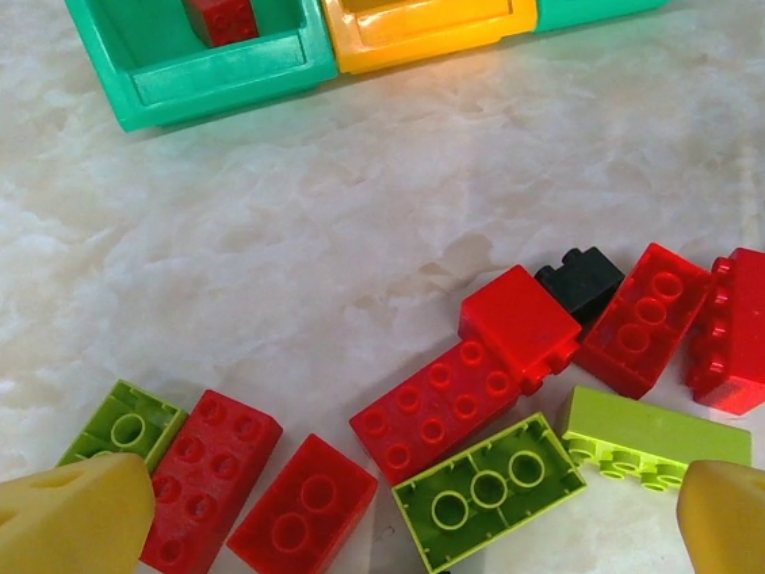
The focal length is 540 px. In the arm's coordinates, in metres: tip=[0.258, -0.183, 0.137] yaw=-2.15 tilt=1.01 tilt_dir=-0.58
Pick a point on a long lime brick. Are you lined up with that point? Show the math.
Long lime brick: at (474, 497)
Spot straight below the gripper: (408, 555)
Error right in the image ≈ 0.023 m
Error up in the image ≈ 0.016 m
Image right, in the arm's axes = (cos(yaw), sin(yaw)) = (cos(-2.15), sin(-2.15)) = (-0.547, -0.837)
Image up, in the arm's axes = (-sin(yaw), cos(yaw)) = (0.837, -0.547)
Move = error right × image right + error up × image up = 0.023 × (-0.547, -0.837) + 0.016 × (0.837, -0.547) = (0.001, -0.028) m
Goal = tip + move = (0.258, -0.183) + (0.001, -0.028) = (0.259, -0.211) m
Distance to move = √(0.001² + (-0.028)²) = 0.028 m
Lined up (within 0.02 m)? 0.028 ≥ 0.02, so no
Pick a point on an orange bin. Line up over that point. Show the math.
Orange bin: at (393, 12)
Spot straight below the gripper: (408, 555)
Error right in the image ≈ -0.012 m
Error up in the image ≈ 0.266 m
Image right, in the arm's axes = (cos(yaw), sin(yaw)) = (cos(-2.15), sin(-2.15)) = (-0.547, -0.837)
Image up, in the arm's axes = (-sin(yaw), cos(yaw)) = (0.837, -0.547)
Move = error right × image right + error up × image up = -0.012 × (-0.547, -0.837) + 0.266 × (0.837, -0.547) = (0.229, -0.135) m
Goal = tip + move = (0.258, -0.183) + (0.229, -0.135) = (0.487, -0.318) m
Distance to move = √(0.229² + (-0.135)²) = 0.266 m
Lined up to begin with (within 0.02 m)? 0.266 ≥ 0.02, so no
